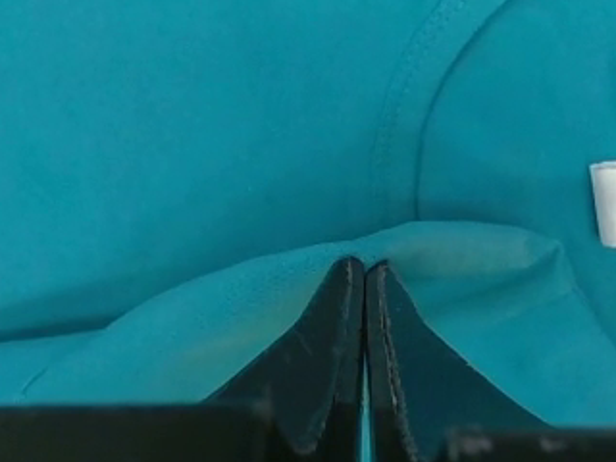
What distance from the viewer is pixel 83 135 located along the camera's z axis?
0.836 ft

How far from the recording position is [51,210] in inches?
10.37

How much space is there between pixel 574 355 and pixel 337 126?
0.102 metres

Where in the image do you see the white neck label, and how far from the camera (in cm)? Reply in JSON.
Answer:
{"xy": [615, 203], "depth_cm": 22.7}

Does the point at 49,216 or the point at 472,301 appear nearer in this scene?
the point at 472,301

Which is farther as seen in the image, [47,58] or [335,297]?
[47,58]

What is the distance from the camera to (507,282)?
0.752 ft

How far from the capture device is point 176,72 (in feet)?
0.802

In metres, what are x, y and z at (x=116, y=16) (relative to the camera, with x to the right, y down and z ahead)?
(-0.061, -0.069, 0.243)

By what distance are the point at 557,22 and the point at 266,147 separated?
3.89 inches

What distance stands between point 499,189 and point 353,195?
0.047 m

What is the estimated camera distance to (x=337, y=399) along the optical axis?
0.269 ft

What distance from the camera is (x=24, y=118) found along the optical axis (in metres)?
0.257

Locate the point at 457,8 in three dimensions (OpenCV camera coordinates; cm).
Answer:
(4.5, -6.8, 22.4)

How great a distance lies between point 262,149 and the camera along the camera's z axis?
0.246 meters

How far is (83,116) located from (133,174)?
0.025 metres

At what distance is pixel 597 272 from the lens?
0.236 m

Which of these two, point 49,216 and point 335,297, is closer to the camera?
point 335,297
